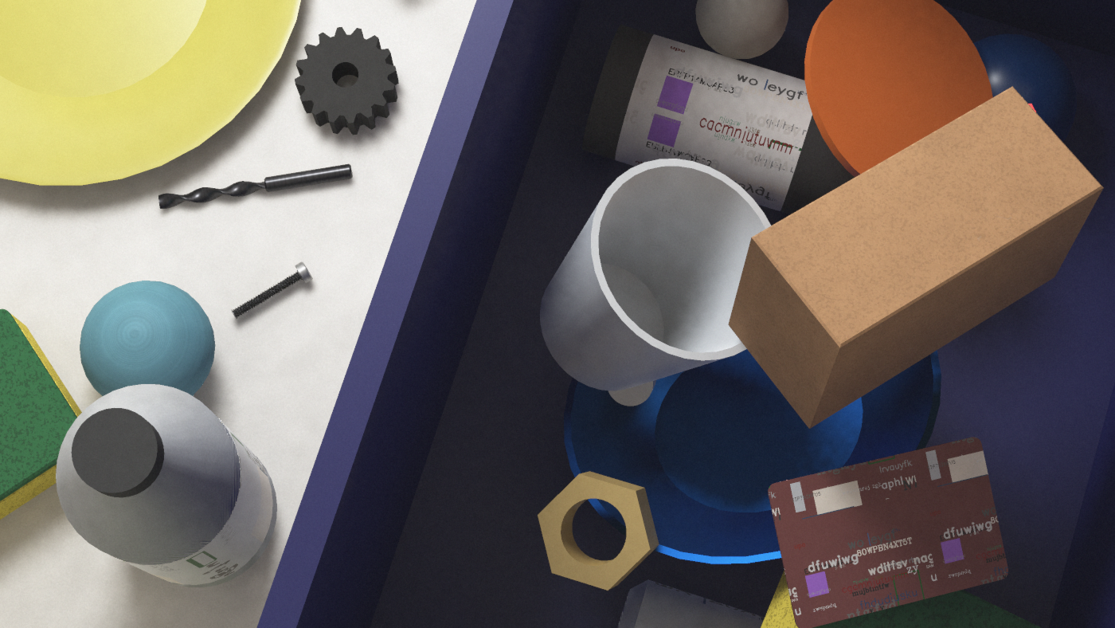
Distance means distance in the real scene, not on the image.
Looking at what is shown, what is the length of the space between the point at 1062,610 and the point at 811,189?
0.674 ft

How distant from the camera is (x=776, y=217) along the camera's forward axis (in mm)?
919

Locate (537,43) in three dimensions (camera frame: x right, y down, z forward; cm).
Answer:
(-0.8, -10.8, 82.2)

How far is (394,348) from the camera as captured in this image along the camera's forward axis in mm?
689

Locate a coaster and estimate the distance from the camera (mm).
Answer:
(888,76), 845 mm

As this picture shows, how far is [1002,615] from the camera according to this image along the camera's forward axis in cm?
78.8

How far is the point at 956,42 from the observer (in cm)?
86.7

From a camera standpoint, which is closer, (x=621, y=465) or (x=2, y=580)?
(x=621, y=465)

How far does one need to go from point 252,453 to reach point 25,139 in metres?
0.18

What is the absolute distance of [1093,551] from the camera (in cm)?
84.1

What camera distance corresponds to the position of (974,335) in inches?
35.74

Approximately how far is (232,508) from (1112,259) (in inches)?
15.89

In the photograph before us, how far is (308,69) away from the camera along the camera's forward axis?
918mm

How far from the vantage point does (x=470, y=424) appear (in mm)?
899

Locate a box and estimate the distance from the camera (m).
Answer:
(910, 255), 0.698 m

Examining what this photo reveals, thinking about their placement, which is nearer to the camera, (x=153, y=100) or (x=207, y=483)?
(x=207, y=483)

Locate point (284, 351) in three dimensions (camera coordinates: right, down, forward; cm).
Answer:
(-12.0, 1.7, 90.9)

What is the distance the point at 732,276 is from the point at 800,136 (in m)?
0.10

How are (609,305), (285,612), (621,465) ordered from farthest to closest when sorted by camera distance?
(621,465)
(609,305)
(285,612)
